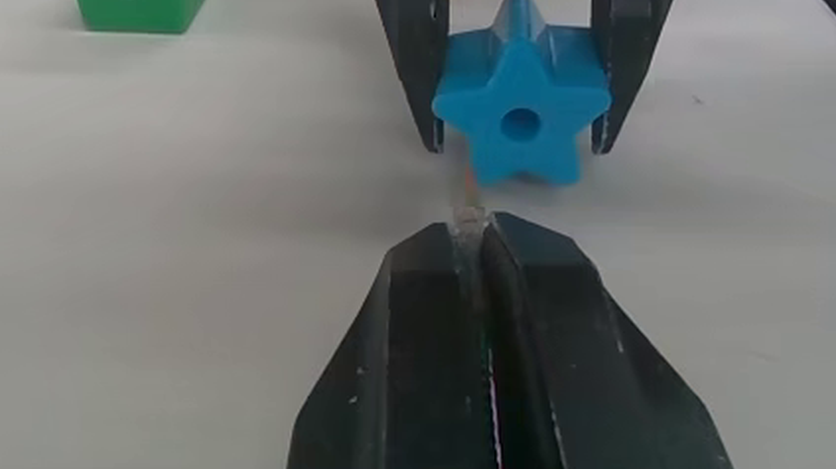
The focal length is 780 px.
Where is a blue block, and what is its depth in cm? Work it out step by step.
Location: (523, 87)
Edges: (483, 181), (548, 27)
Size in the image = sqrt((548 - 483)^2 + (181 - 27)^2) = 167 px
True size ≈ 3.3 cm
Depth = focal length * true size / size in the image = 780 * 3.3 / 167 = 15.4 cm
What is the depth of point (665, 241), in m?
0.149
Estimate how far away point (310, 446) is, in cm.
6.5
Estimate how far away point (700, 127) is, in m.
0.180
